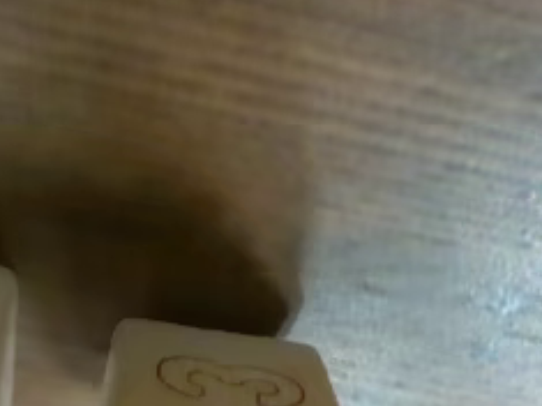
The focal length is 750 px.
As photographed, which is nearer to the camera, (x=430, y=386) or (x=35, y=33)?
(x=35, y=33)

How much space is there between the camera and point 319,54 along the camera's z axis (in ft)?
0.301

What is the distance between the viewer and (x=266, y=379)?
0.297 feet

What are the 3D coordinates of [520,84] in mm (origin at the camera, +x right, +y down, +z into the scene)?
(30, -14, 97)

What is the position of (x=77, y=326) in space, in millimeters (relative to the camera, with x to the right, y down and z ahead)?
(-30, 19, 110)

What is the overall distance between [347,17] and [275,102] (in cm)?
1.3

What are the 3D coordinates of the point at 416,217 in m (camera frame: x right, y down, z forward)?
(0.019, 0.002, 0.106)

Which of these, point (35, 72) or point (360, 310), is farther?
point (360, 310)

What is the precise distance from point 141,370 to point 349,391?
46mm

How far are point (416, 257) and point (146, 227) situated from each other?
38mm

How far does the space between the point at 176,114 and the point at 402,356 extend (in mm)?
54

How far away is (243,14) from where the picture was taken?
0.088 metres

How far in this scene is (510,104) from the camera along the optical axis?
98 millimetres

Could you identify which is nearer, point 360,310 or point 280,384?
point 280,384

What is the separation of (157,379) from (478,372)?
0.059 metres

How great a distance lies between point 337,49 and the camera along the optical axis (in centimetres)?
9.2

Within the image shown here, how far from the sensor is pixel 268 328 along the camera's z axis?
0.374ft

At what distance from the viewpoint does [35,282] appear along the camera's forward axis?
0.105 meters

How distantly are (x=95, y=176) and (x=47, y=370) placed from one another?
0.120 feet

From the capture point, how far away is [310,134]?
97mm

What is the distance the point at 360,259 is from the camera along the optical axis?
10.9 centimetres
